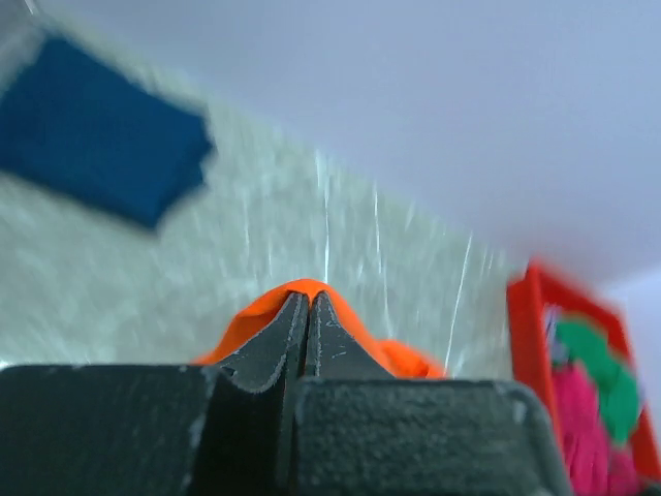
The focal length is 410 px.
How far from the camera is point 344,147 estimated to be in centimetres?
68.1

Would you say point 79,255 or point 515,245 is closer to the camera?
point 79,255

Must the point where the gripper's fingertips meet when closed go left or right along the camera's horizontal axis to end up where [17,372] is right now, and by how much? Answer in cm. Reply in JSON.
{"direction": "left", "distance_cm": 2.1}

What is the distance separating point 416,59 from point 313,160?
22.8 cm

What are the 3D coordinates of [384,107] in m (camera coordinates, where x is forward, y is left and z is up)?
(0.609, -0.084, 0.215)

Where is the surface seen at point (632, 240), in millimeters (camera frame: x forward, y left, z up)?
(767, -583, 20)

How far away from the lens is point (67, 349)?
389 mm

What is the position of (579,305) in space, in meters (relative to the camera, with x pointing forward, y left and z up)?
(0.834, -0.522, -0.114)

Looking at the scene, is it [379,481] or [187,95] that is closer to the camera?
[379,481]

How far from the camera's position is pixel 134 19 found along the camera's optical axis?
55.0 centimetres

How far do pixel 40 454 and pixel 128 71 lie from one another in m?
0.65

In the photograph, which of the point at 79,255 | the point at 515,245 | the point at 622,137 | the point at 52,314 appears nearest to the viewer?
the point at 52,314

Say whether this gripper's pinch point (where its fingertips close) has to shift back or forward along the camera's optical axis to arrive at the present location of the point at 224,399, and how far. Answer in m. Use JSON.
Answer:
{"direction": "back", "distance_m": 0.108}

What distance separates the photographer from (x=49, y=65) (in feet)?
1.54

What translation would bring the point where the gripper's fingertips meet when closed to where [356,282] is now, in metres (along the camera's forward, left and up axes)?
(0.468, -0.048, -0.031)

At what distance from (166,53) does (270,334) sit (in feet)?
2.02

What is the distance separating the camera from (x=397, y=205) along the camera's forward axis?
2.449ft

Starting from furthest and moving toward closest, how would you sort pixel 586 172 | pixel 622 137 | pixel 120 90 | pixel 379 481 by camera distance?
pixel 586 172 > pixel 622 137 > pixel 120 90 > pixel 379 481

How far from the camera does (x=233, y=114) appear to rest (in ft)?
2.08

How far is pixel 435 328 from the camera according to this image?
0.66 m

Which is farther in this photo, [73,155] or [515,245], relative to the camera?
[515,245]

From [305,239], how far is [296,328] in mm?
499

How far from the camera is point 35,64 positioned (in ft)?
1.50

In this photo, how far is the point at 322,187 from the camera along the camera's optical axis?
2.185 feet

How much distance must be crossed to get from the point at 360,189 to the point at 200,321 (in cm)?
37.2

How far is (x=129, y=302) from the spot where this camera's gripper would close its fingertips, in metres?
0.36

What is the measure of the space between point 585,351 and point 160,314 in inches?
26.93
